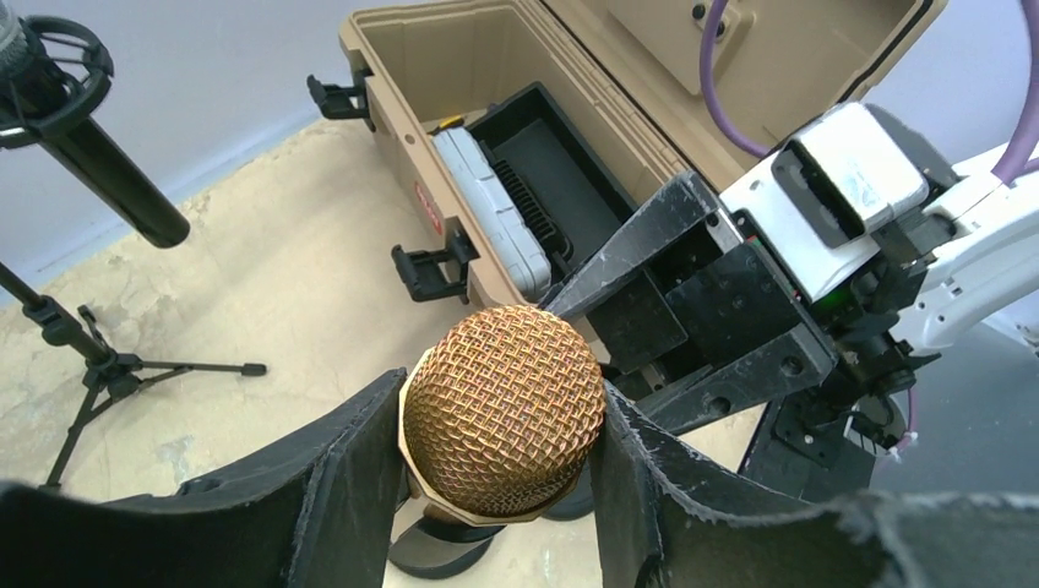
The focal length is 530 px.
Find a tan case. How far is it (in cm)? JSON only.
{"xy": [452, 54], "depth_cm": 68.5}
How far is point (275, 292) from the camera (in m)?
0.586
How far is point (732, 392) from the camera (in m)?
0.212
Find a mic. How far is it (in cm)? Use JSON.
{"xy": [502, 392], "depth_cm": 10.8}
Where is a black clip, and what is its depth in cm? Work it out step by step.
Position in the image: (420, 272)
Edge pixels: (402, 282), (467, 264)
Span in pixels = sqrt((467 - 402)^2 + (282 - 264)^2) = 67 px
Real span ≈ 5.8 cm
Distance from the camera = focal length * real span / span in pixels = 530 * 5.8 / 67 = 45.9 cm
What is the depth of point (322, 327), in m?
0.572
